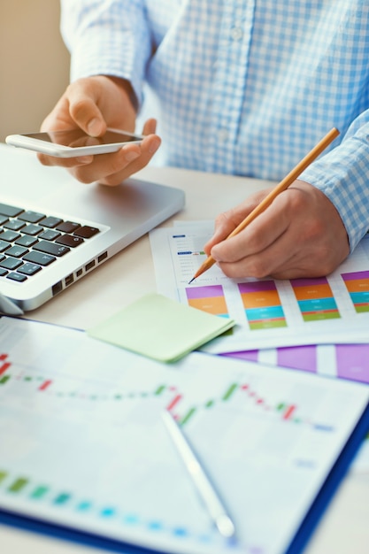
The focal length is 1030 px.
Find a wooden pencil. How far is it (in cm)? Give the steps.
Position in the image: (275, 193)
Edge pixels: (188, 283), (335, 129)
Size in the image = sqrt((335 - 188)**2 + (283 - 129)**2) = 213 px
Actual size ~ 16.3 cm
Distance = focal length * actual size / size in the image = 1030 * 16.3 / 213 = 78.8 cm
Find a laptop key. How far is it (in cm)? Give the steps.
Position in the image: (51, 248)
Edge pixels: (34, 246), (70, 250)
Size in the image = sqrt((70 - 34)**2 + (250 - 246)**2) = 36 px
Actual size ~ 2.8 cm
Distance = focal length * actual size / size in the image = 1030 * 2.8 / 36 = 80.1 cm
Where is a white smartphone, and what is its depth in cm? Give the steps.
Position in the image: (73, 142)
Edge pixels: (7, 142), (142, 139)
Size in the image = sqrt((142 - 7)**2 + (142 - 139)**2) = 135 px
Actual size ~ 11.0 cm
Distance = focal length * actual size / size in the image = 1030 * 11.0 / 135 = 83.9 cm
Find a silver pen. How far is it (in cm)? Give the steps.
Position in the image: (200, 479)
Edge pixels: (164, 410), (231, 537)
Size in the image = sqrt((231 - 164)**2 + (537 - 410)**2) = 144 px
Actual size ~ 8.3 cm
Distance = focal length * actual size / size in the image = 1030 * 8.3 / 144 = 59.4 cm
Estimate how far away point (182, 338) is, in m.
0.712
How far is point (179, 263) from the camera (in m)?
0.820
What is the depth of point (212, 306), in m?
0.757
